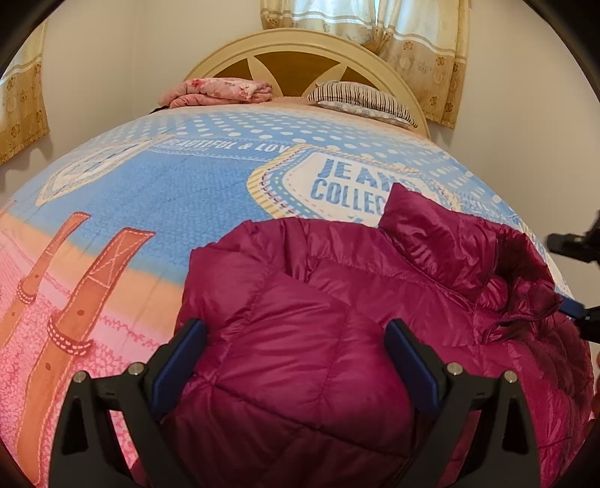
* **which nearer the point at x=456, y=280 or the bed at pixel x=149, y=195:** point at x=456, y=280
